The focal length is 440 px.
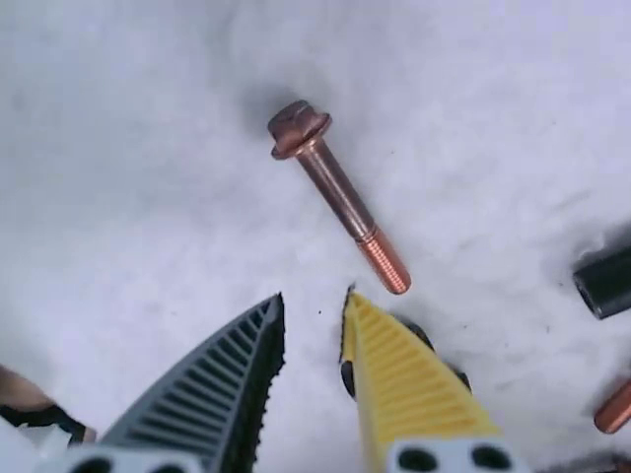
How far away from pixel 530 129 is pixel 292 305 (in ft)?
0.343

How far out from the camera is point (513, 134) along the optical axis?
0.143 metres

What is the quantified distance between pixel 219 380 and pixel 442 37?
0.113 metres

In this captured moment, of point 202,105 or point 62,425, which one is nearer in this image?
point 202,105

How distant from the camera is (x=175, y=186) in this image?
0.511 feet

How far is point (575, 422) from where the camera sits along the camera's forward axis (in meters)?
0.195

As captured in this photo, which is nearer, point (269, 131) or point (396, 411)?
point (396, 411)

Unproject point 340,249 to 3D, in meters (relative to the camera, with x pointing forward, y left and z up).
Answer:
(0.164, -0.009, -0.004)

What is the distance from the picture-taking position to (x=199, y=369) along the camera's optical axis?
0.324ft

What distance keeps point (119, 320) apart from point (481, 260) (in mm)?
144

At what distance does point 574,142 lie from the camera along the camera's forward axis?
0.469 ft

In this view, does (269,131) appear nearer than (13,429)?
Yes

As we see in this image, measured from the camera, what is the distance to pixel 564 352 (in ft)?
0.586

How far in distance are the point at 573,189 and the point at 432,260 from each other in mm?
52

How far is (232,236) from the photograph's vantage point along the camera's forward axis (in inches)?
6.43

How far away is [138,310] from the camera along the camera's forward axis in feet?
0.587

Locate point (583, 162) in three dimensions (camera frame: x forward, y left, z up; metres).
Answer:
(0.146, -0.087, 0.025)
